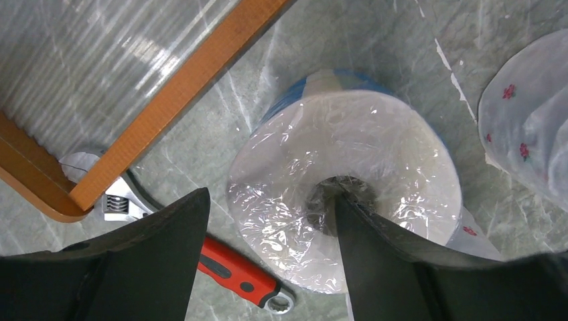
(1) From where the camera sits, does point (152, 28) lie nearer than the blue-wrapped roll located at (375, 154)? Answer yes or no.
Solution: no
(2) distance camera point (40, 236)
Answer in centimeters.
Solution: around 30.5 cm
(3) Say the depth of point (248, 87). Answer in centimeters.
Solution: around 22.3 cm
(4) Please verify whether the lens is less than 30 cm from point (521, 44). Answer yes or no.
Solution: yes
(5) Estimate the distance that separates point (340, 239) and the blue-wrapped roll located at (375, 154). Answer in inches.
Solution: around 1.7 in
